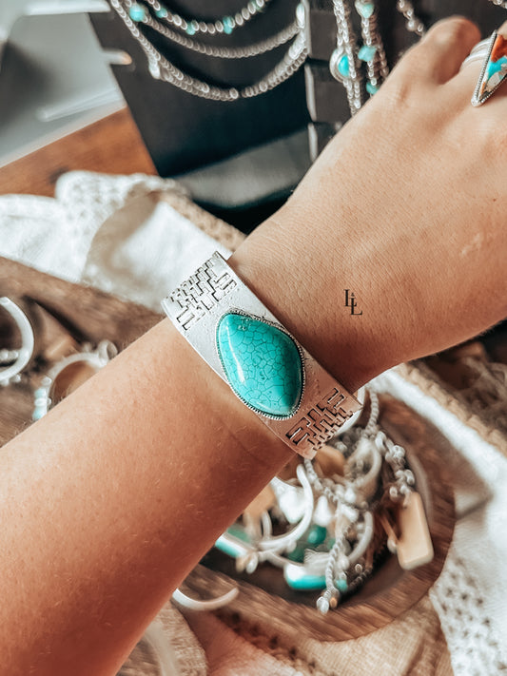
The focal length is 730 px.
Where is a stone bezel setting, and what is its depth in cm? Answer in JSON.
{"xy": [294, 343], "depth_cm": 19.4}
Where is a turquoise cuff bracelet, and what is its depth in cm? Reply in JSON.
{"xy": [259, 357], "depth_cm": 19.0}
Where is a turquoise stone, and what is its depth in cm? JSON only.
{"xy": [261, 364], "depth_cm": 19.0}
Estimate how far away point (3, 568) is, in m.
0.18
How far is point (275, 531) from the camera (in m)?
0.25
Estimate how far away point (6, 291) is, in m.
0.28
